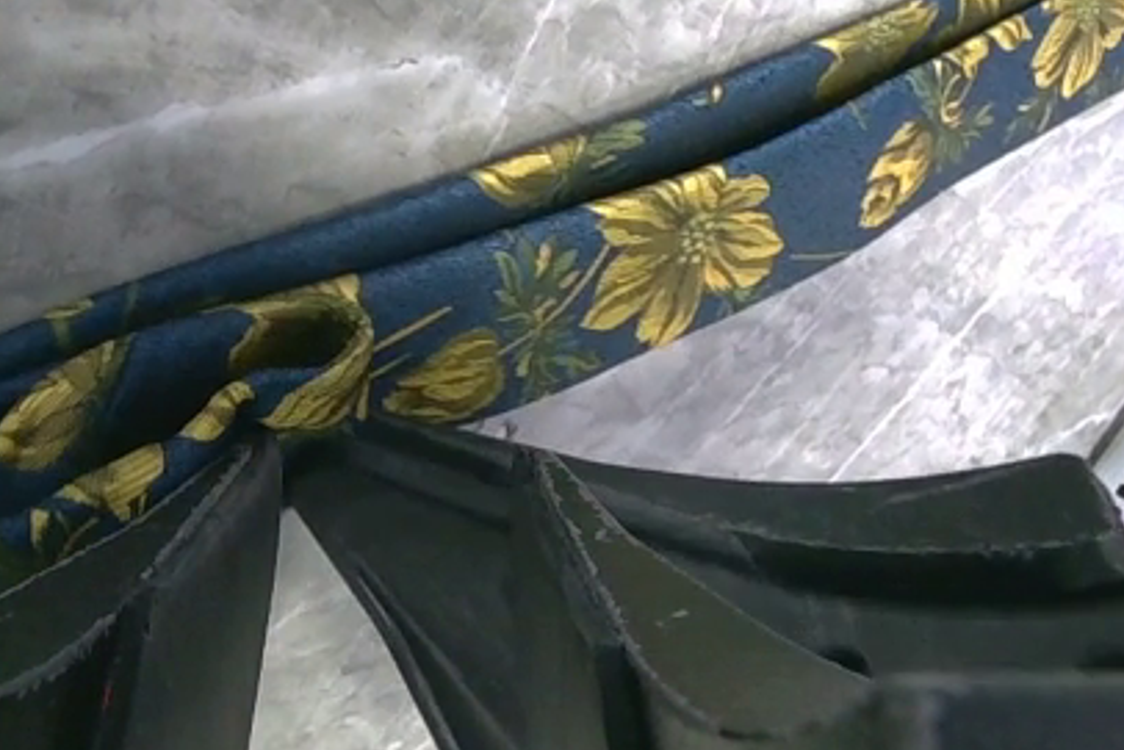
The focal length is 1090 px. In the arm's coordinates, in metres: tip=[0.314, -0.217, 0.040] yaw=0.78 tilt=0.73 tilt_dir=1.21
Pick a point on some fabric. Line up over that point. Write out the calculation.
Fabric: pixel (460, 300)
Going straight down, the gripper lands at: (350, 426)
Offset right in the image: about 0.025 m
Offset up in the image: about 0.009 m
Image right, in the arm's axes = (cos(yaw), sin(yaw)) = (cos(0.78), sin(0.78)) = (0.711, 0.703)
Image up, in the arm's axes = (-sin(yaw), cos(yaw)) = (-0.703, 0.711)
Move = offset right * image right + offset up * image up = 0.025 * (0.711, 0.703) + 0.009 * (-0.703, 0.711) = (0.011, 0.024) m
Target = tip + move = (0.314, -0.217) + (0.011, 0.024) = (0.325, -0.193) m
Distance to move = sqrt(0.011^2 + 0.024^2) = 0.026 m
Lined up already (within 0.02 m)? 0.026 >= 0.02, so no
